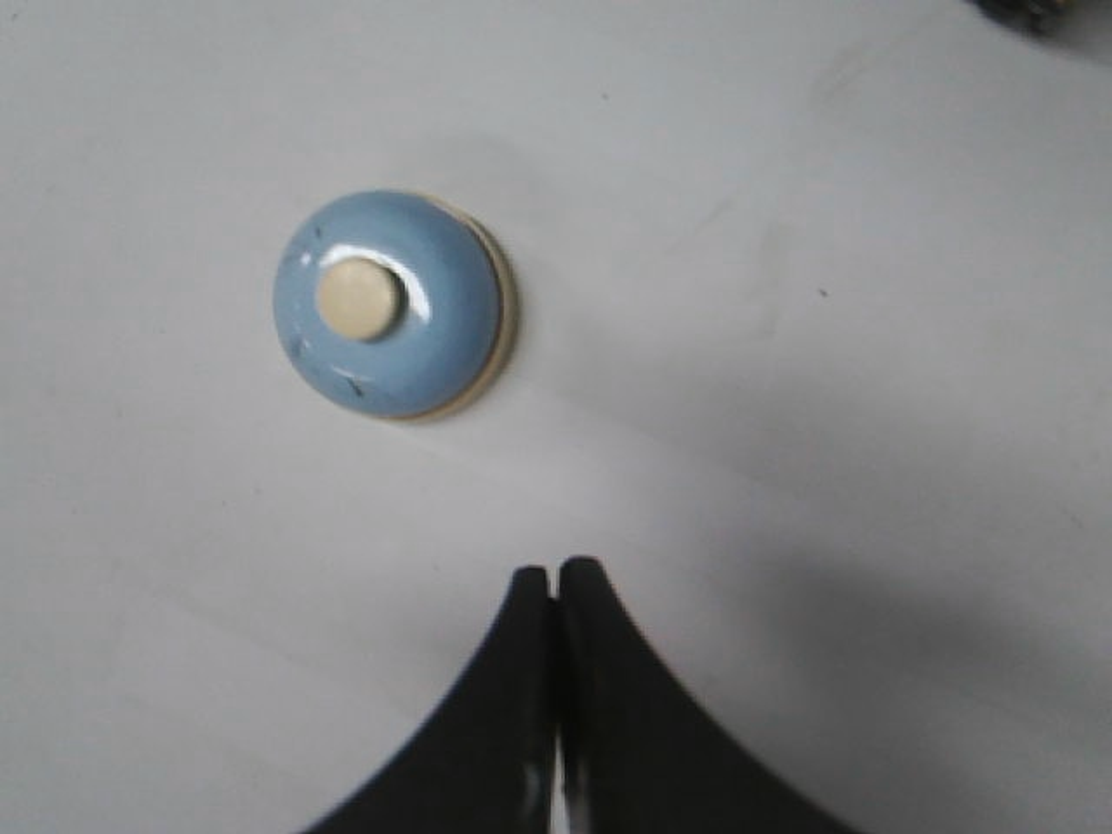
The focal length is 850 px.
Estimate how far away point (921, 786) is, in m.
0.237
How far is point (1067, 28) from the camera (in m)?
0.231
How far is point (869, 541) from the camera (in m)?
0.237
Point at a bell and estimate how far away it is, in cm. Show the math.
Pixel: (386, 304)
Edges: (275, 305), (515, 305)
Span in the image = 515 - 275 = 240 px
Actual span ≈ 6.3 cm
Distance = focal length * actual span / span in the image = 850 * 6.3 / 240 = 22.3 cm
